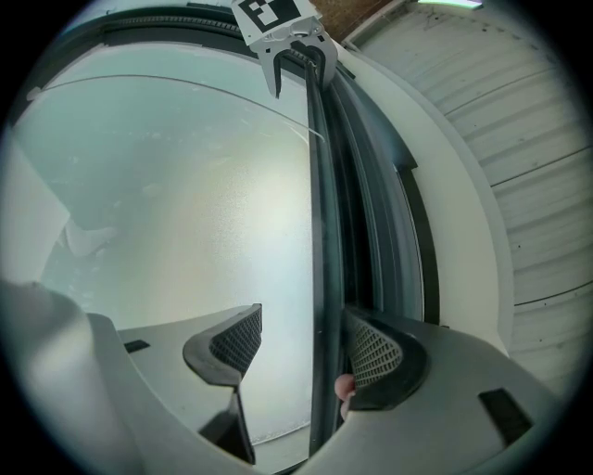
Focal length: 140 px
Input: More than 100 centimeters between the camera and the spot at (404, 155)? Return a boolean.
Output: false
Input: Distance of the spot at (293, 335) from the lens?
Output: 14.3 centimeters
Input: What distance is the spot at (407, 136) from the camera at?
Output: 65.5 centimeters
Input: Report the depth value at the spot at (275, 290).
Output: 14.9 centimeters
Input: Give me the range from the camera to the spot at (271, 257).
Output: 15.7 centimeters
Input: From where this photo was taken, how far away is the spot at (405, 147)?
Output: 52.8 centimeters
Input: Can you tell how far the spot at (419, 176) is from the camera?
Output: 60.4 centimeters
